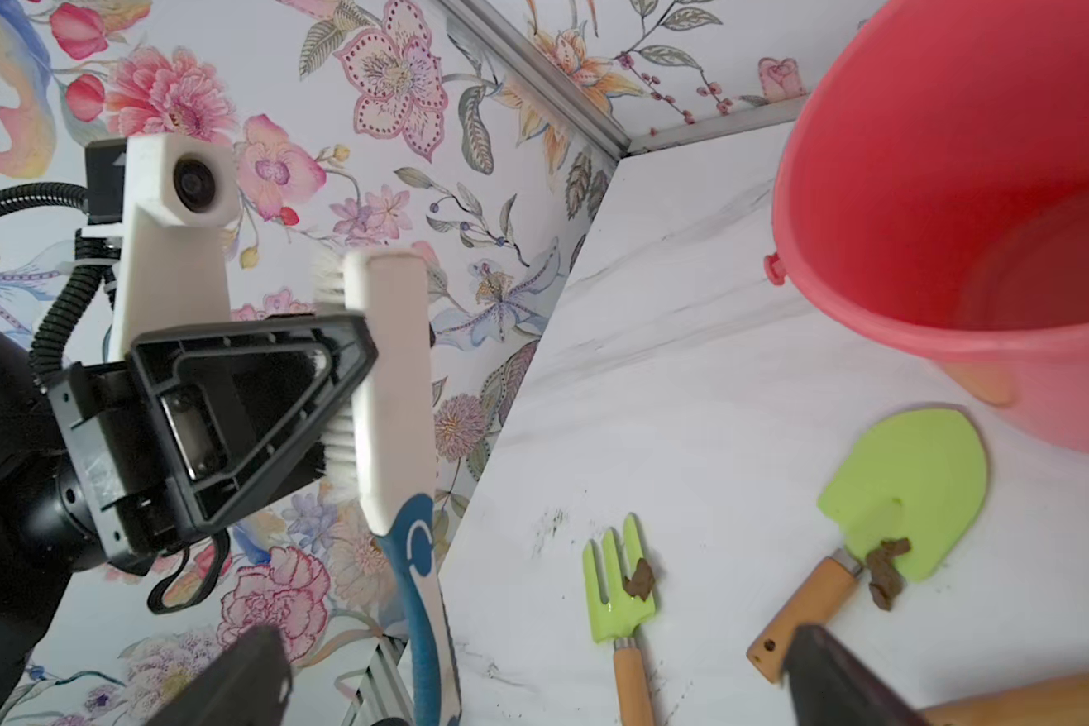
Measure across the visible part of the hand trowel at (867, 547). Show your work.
Actual size ≈ 19.2 cm
Opposite edges: (771, 682), (963, 414)
Apparent size = √((963 − 771)² + (682 − 414)²) = 330 px
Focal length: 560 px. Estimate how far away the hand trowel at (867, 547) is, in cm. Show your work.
Distance = focal length × actual size ÷ apparent size = 560 × 19.2 ÷ 330 = 32.6 cm
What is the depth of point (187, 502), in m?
0.172
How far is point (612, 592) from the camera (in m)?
0.483
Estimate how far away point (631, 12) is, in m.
0.598
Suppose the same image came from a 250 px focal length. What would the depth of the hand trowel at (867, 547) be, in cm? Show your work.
Distance = focal length × actual size ÷ apparent size = 250 × 19.2 ÷ 330 = 14.5 cm
